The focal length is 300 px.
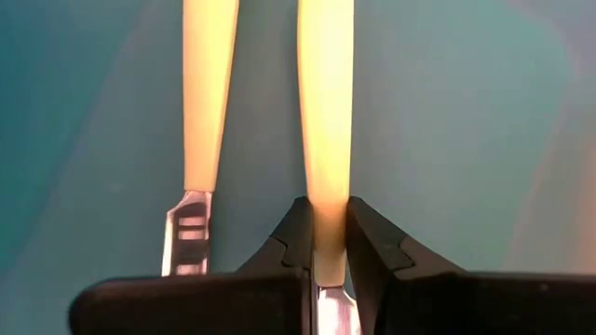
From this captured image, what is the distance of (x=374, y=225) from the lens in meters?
0.082

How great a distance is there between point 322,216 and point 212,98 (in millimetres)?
55

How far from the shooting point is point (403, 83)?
0.400ft

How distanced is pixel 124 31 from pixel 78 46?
0.016 m

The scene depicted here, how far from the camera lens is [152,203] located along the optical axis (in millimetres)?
107

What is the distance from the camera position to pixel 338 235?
3.97 inches

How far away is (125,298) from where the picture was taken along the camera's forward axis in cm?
3.4

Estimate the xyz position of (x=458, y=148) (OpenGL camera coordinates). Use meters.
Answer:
(0.066, 0.009, -0.124)

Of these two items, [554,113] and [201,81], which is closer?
[201,81]

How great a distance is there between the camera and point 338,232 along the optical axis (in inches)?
3.96

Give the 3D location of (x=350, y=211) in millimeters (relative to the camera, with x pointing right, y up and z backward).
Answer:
(16, -13, -93)

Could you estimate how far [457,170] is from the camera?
0.407 feet

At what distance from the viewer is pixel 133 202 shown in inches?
4.20

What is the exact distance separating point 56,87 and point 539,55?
19.2 centimetres

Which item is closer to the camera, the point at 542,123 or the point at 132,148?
the point at 132,148

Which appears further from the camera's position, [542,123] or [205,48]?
[542,123]

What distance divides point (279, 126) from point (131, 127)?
5.3 centimetres
